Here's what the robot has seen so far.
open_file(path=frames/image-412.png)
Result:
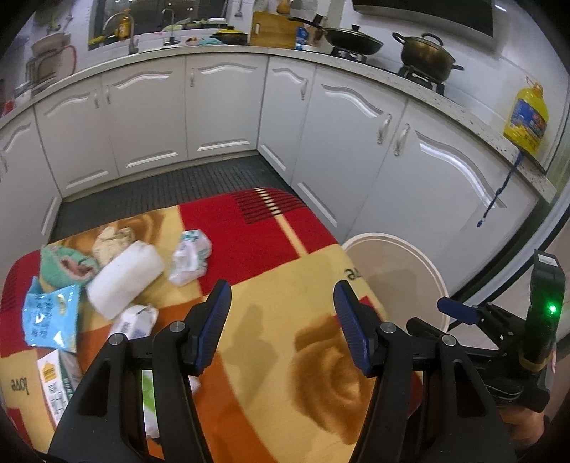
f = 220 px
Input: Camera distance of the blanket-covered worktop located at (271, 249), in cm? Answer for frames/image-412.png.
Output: 27.5 cm
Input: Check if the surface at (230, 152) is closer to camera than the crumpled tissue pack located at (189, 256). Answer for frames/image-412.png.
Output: no
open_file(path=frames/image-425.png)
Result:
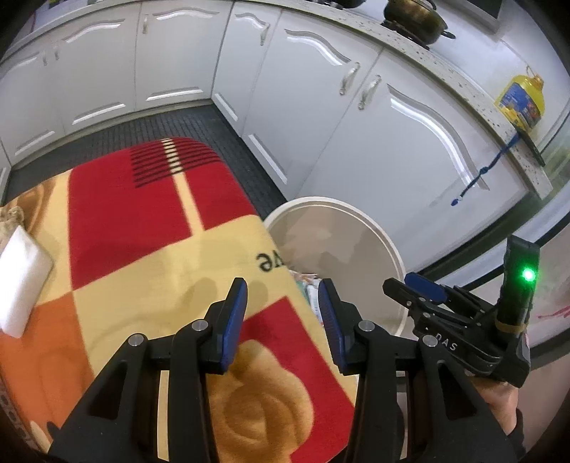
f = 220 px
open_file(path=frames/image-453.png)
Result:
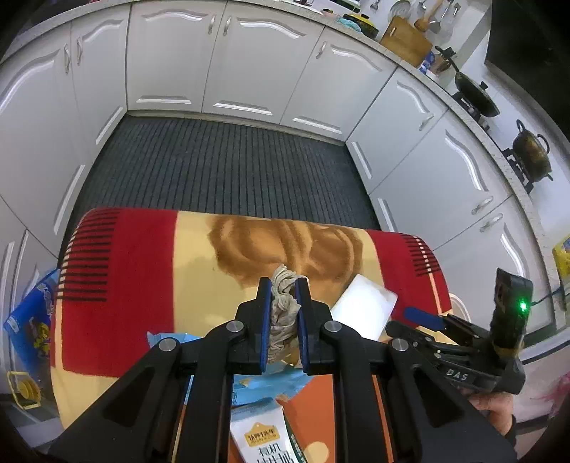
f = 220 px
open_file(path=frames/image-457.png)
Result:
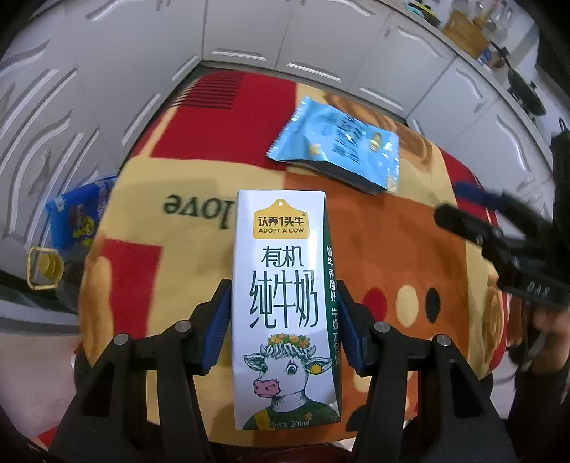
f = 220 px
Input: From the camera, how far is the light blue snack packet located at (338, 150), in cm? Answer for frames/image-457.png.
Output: 17.2 cm
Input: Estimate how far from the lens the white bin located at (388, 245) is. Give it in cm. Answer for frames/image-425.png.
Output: 36.1 cm
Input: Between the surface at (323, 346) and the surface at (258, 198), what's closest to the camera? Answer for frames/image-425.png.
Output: the surface at (323, 346)
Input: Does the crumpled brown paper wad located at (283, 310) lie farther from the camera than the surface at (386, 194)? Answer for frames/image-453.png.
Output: no
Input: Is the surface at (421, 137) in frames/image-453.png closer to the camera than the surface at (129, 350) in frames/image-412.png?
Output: no
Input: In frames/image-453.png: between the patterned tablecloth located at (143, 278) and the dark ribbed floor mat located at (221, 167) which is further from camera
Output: the dark ribbed floor mat
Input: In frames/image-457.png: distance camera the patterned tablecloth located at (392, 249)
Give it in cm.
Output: 19.0 cm
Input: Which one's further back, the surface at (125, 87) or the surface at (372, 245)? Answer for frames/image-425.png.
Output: the surface at (125, 87)
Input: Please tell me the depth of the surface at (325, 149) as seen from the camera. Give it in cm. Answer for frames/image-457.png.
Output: 16.7 cm
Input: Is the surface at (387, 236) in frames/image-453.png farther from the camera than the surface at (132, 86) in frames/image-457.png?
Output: no
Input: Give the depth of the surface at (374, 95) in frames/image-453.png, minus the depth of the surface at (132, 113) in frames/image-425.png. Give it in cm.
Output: 13.8 cm
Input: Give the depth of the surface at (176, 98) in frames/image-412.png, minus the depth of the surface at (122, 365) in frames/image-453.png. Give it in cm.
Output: 77.8 cm
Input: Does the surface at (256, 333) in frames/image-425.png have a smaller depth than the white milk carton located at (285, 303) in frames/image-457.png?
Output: no
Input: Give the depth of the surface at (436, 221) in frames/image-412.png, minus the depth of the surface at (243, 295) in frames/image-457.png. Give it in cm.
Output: 41.3 cm
